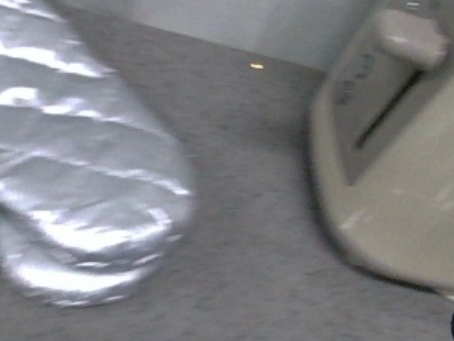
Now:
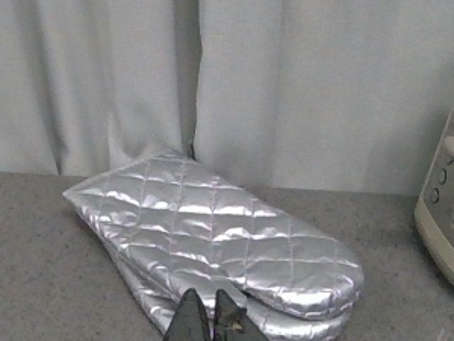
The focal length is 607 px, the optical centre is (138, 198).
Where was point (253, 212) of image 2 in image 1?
[65, 65]
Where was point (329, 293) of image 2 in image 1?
[123, 237]
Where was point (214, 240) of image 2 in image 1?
out of view
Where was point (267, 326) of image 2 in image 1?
[21, 267]
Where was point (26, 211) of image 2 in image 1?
out of view
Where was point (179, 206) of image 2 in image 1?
out of view
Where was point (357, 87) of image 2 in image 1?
out of view
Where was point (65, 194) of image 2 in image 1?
out of view
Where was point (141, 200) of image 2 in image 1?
out of view
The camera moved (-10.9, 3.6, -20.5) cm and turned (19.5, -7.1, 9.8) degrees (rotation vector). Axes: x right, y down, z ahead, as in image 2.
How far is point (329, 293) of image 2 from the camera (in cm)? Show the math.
In image 1: (123, 237)
Lens distortion: small
Without the rotation = (123, 237) rotated by (-19.5, 7.1, -9.8) degrees = (227, 453)
Parallax in y = 453 - 293 = 160 px
Pixels from centre = 453 - 198 = 255 px
Depth = (focal length * move down - pixels from centre * move ahead) / parallax = (607 * 3.6 - 255 * (-20.5)) / 160 = (2185.2 - (-5227.5)) / 160 = 7412.7 / 160 = 46.3 cm
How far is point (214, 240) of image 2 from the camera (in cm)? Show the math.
In image 1: out of view, so can't triangulate
Estimated depth ~ 54.4 cm
